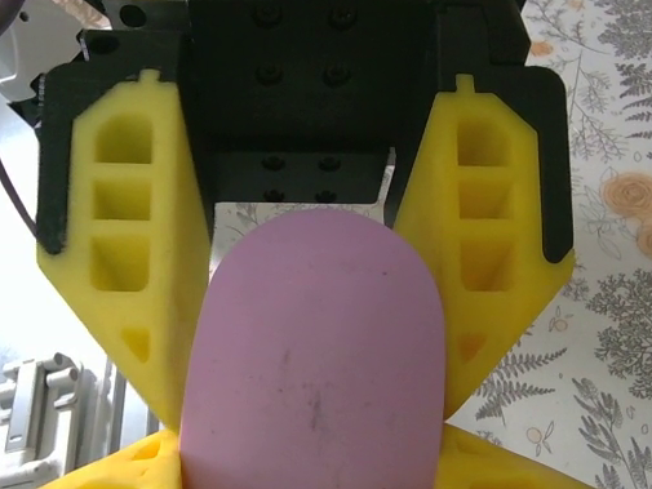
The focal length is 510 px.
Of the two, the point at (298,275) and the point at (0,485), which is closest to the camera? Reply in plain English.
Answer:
The point at (298,275), I think.
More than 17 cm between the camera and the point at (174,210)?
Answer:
No
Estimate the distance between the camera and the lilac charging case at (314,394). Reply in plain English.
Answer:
7.3 cm or so.
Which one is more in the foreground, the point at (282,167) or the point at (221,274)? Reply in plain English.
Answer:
That would be the point at (221,274).
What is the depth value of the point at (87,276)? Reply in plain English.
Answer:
The depth is 8.5 cm.
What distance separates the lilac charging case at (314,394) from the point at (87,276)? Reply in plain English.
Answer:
About 4.5 cm apart.
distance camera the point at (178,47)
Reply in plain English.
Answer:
The depth is 9.8 cm.
